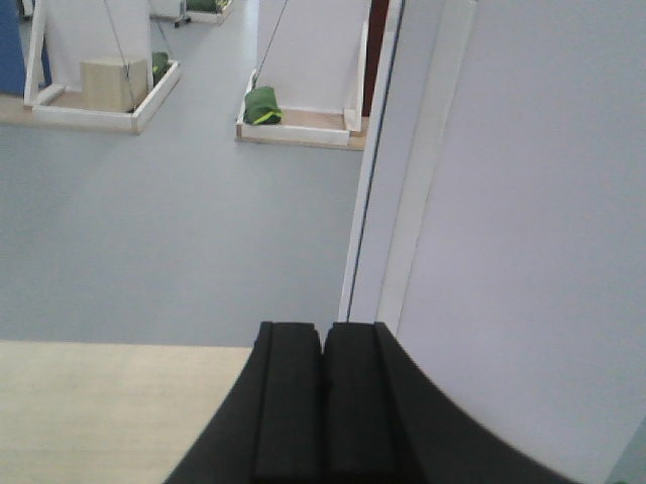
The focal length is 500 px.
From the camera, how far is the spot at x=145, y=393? 124.6 cm
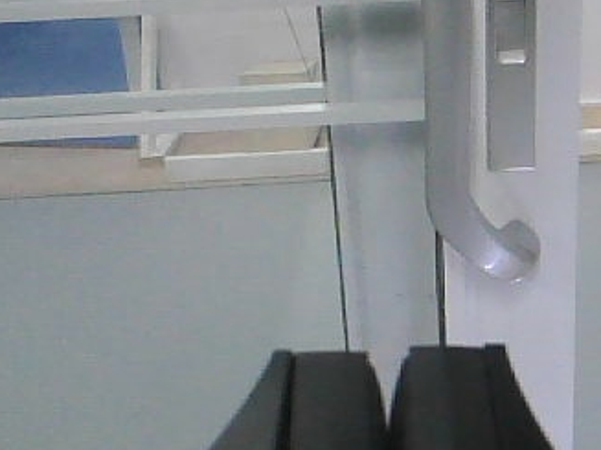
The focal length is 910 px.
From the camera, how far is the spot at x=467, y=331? 55.3 cm
